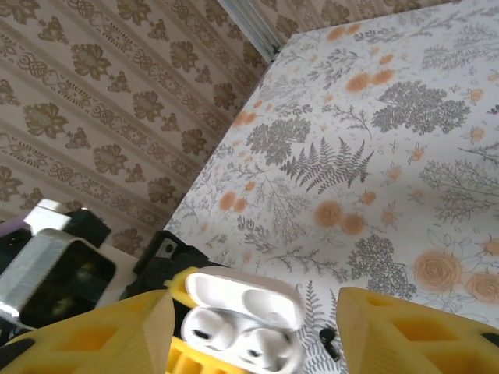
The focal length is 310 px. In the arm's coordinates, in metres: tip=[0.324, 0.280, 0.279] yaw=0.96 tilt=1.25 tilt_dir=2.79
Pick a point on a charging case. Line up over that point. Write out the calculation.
Charging case: at (250, 301)
Going straight down, the gripper lands: below the image
Error right in the image ≈ -0.029 m
Error up in the image ≈ 0.017 m
Image right, in the arm's axes = (cos(yaw), sin(yaw)) = (cos(0.96), sin(0.96)) = (0.574, 0.819)
Image up, in the arm's axes = (-sin(yaw), cos(yaw)) = (-0.819, 0.574)
Move = error right × image right + error up × image up = -0.029 × (0.574, 0.819) + 0.017 × (-0.819, 0.574) = (-0.031, -0.014) m
Target = tip + move = (0.324, 0.280) + (-0.031, -0.014) = (0.293, 0.266) m
Distance to move = √((-0.031)² + (-0.014)²) = 0.034 m
Lined up to begin with (within 0.02 m)? 0.034 ≥ 0.02, so no
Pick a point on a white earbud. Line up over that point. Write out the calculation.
White earbud: at (207, 329)
Going straight down, the gripper lands: below the image
Error right in the image ≈ -0.050 m
Error up in the image ≈ 0.008 m
Image right, in the arm's axes = (cos(yaw), sin(yaw)) = (cos(0.96), sin(0.96)) = (0.574, 0.819)
Image up, in the arm's axes = (-sin(yaw), cos(yaw)) = (-0.819, 0.574)
Move = error right × image right + error up × image up = -0.050 × (0.574, 0.819) + 0.008 × (-0.819, 0.574) = (-0.035, -0.036) m
Target = tip + move = (0.324, 0.280) + (-0.035, -0.036) = (0.289, 0.244) m
Distance to move = √((-0.035)² + (-0.036)²) = 0.050 m
Lined up to begin with (within 0.02 m)? 0.050 ≥ 0.02, so no
